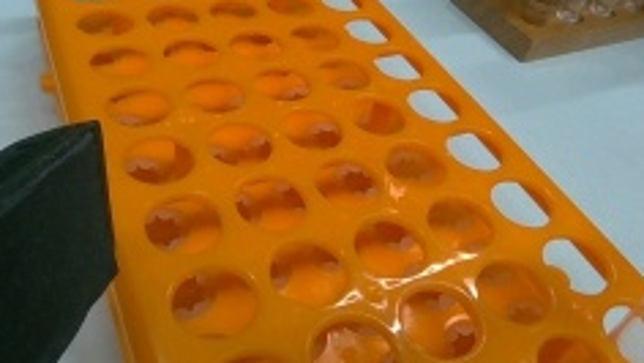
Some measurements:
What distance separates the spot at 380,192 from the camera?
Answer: 163mm.
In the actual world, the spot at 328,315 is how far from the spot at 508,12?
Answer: 248mm.
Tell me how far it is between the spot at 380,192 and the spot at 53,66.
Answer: 109mm.
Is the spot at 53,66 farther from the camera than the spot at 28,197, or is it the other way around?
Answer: The spot at 53,66.
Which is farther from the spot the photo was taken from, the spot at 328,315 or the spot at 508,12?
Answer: The spot at 508,12.
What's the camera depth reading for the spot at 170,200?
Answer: 149mm.
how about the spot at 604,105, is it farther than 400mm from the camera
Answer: No.
